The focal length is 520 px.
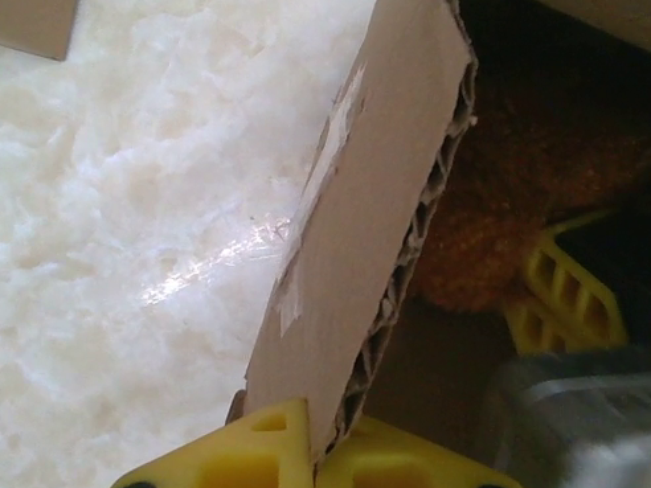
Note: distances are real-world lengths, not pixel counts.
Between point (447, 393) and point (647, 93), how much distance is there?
13.2 cm

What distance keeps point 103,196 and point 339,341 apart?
0.290 meters

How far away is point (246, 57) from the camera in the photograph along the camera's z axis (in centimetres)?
31.8

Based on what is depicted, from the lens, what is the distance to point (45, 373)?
0.348m

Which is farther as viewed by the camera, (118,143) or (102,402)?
(102,402)

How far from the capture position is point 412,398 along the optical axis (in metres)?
0.203

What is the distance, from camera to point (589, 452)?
0.083 meters

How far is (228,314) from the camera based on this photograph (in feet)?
1.117

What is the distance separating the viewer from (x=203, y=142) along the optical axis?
1.068 ft

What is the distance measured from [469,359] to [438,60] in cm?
17.2

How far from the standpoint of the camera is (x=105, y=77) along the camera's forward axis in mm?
320

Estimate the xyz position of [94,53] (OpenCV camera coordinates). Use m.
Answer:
(-0.144, -0.119, 0.318)

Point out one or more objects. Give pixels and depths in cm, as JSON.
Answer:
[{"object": "plush", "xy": [519, 222], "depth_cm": 18.7}]

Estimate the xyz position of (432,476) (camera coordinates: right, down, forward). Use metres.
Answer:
(0.014, 0.030, 0.068)

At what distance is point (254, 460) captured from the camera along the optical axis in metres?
0.072

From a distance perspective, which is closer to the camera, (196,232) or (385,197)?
(385,197)

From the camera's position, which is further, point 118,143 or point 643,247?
point 118,143

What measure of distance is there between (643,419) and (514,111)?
12.5 centimetres
